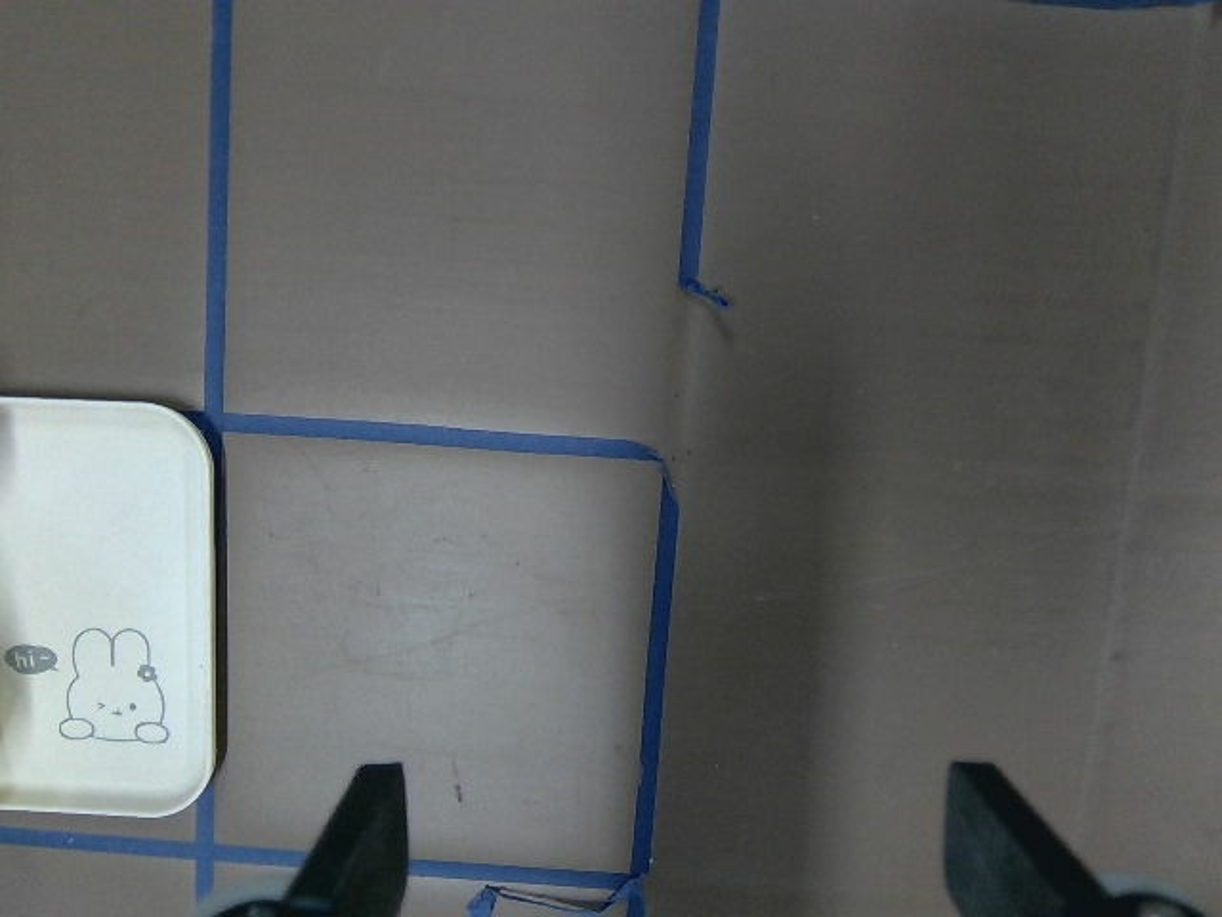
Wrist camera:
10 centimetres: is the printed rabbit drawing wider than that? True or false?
false
